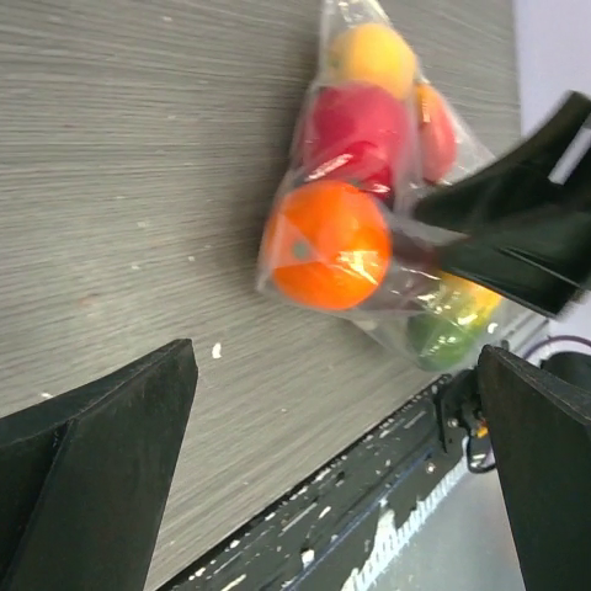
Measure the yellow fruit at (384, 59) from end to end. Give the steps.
True size ≈ 6.2 cm
Edges: (332, 45), (415, 68)
Size in pixels = sqrt((415 - 332)^2 + (68 - 45)^2) = 86 px
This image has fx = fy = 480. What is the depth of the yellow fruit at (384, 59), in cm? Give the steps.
Depth = focal length * true size / size in pixels = 480 * 6.2 / 86 = 34.6 cm
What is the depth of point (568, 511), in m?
0.091
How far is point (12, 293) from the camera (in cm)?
20.7
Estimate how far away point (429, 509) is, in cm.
49.7
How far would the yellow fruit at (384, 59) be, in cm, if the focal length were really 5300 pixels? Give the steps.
Depth = focal length * true size / size in pixels = 5300 * 6.2 / 86 = 382.1 cm
